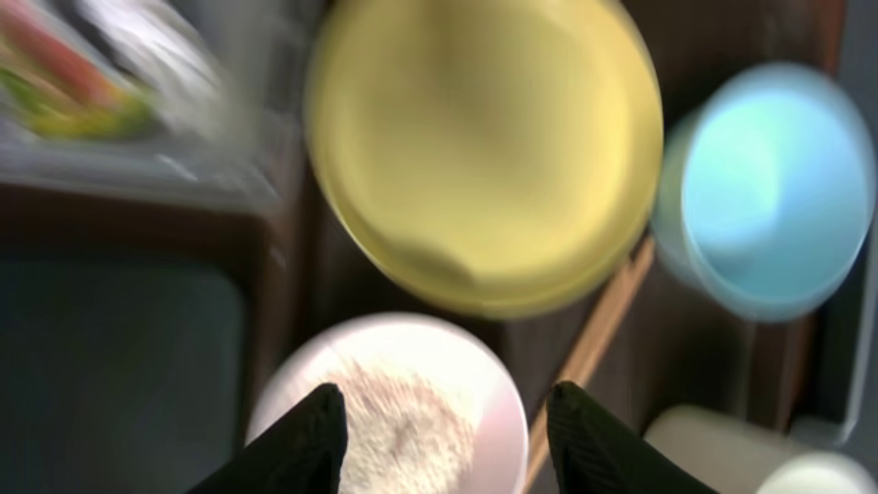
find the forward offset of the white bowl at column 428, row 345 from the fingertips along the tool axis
10.6 centimetres.
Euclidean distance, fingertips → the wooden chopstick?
18.8 centimetres.
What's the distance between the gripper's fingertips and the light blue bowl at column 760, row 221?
26.7 centimetres.
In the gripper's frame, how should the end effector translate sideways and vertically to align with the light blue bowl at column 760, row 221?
Right by 19.5 centimetres and down by 3.2 centimetres.
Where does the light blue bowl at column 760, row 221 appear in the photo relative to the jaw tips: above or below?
Above.
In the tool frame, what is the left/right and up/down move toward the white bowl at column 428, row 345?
Left by 0.6 centimetres and down by 6.7 centimetres.
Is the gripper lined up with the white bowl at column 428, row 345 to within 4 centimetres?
No.
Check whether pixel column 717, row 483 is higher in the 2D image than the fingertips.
No.
